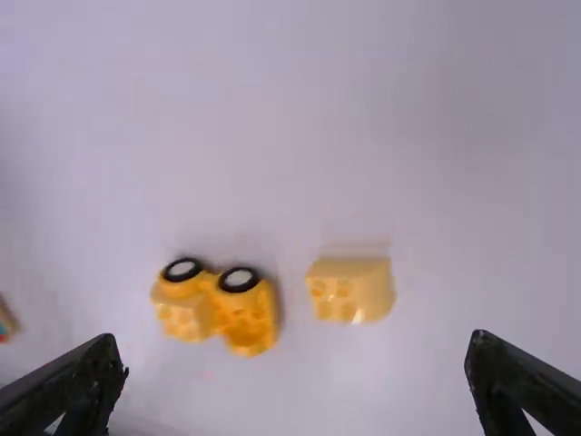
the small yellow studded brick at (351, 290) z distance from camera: 202 mm
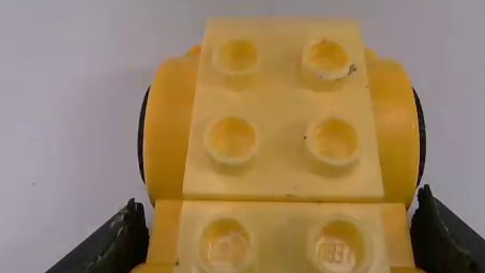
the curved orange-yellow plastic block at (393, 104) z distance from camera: 84 mm
